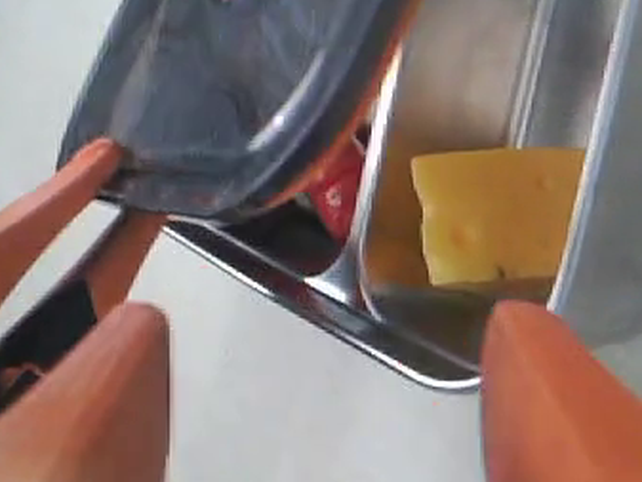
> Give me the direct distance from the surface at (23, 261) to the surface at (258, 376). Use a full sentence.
Taking depth into account, the surface at (23, 261) and the surface at (258, 376) are 17.6 centimetres apart.
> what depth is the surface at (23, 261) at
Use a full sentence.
The distance between the lens and the surface at (23, 261) is 24.3 centimetres.
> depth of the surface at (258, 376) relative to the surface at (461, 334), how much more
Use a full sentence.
The range offset of the surface at (258, 376) beyond the surface at (461, 334) is 15.6 centimetres.
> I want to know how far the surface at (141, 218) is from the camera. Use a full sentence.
In camera coordinates, the surface at (141, 218) has a depth of 26.7 centimetres.
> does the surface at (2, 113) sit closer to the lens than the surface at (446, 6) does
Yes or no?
No.
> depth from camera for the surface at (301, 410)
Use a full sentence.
The range from the camera to the surface at (301, 410) is 37.6 centimetres.
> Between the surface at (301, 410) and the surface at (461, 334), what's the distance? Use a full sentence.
distance from the surface at (301, 410) to the surface at (461, 334) is roughly 14.1 centimetres
